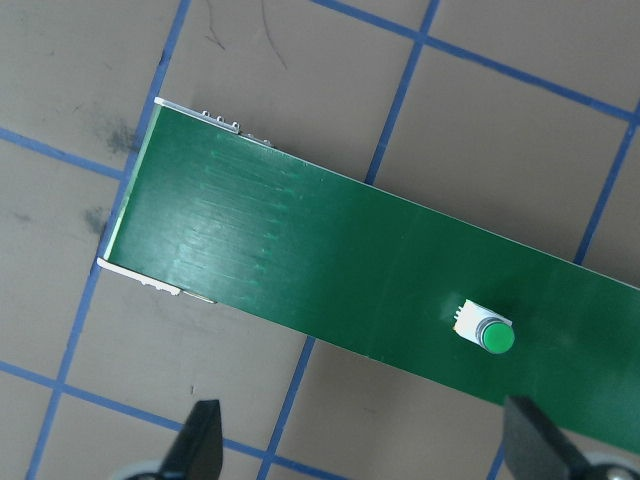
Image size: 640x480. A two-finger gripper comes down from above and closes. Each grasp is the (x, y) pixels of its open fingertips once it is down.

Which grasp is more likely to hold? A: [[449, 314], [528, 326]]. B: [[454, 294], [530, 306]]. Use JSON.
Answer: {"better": "A", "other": "slips"}

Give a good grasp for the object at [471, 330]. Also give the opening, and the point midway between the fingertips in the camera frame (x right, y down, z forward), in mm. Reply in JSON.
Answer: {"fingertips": [[465, 350], [503, 301]], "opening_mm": 54, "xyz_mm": [138, 77, 403]}

